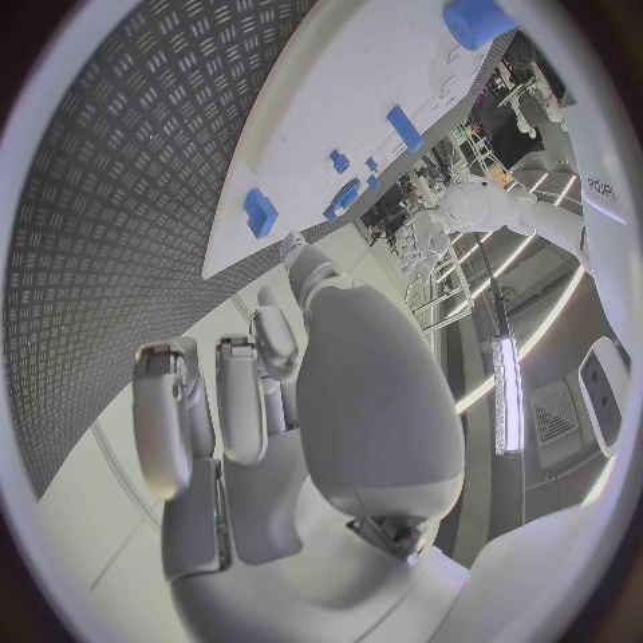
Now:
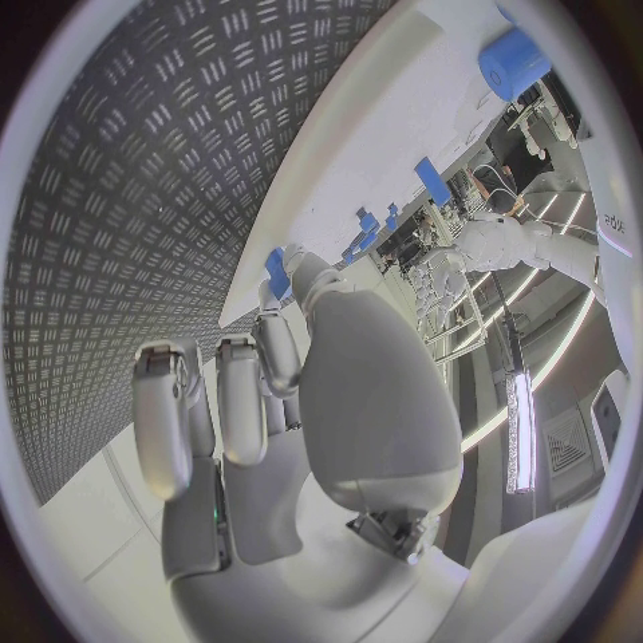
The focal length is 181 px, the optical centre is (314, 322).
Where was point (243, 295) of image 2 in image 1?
[223, 245]
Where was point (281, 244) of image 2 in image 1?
[259, 185]
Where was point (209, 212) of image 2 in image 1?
[189, 147]
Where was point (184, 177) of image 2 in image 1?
[167, 111]
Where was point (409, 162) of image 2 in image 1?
[381, 109]
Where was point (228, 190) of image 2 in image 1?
[206, 127]
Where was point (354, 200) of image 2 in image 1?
[327, 142]
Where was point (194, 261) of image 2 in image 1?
[175, 200]
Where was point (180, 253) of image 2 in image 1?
[161, 189]
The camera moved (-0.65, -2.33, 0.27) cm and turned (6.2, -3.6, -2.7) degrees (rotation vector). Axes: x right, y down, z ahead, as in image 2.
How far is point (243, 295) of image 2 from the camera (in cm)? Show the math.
Same point in image 1: (223, 245)
Lens distortion: too large to triangulate
Estimated depth ≈ 14.8 cm
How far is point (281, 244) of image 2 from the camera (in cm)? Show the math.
Same point in image 1: (259, 185)
Lens distortion: too large to triangulate
Estimated depth ≈ 11.8 cm
